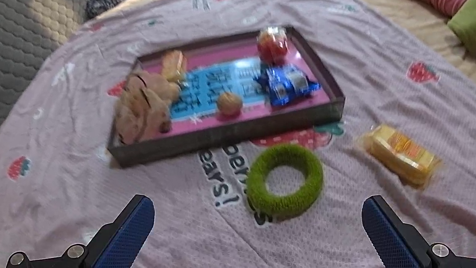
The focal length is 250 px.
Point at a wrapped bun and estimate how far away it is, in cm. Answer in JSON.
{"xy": [174, 63], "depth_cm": 38.8}
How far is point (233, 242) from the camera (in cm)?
20.3
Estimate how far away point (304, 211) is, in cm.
21.6
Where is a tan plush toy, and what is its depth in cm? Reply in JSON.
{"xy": [142, 100], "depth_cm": 29.9}
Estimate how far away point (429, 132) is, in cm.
26.2
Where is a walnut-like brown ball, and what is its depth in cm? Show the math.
Position in the image: (229, 103)
Edges: (217, 104), (243, 104)
Span in the image = 243 - 217 = 26 px
Physical span ≈ 3.3 cm
Depth = focal length * physical span / span in the image = 250 * 3.3 / 26 = 31.7 cm
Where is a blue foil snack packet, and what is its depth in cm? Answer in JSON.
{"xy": [286, 86], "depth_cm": 32.0}
